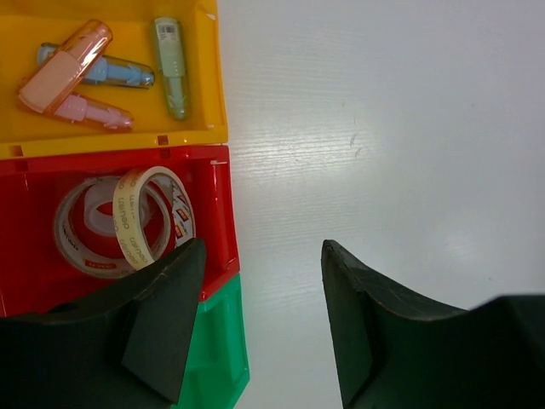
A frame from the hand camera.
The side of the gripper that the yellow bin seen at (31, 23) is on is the left.
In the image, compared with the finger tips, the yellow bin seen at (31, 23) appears higher.
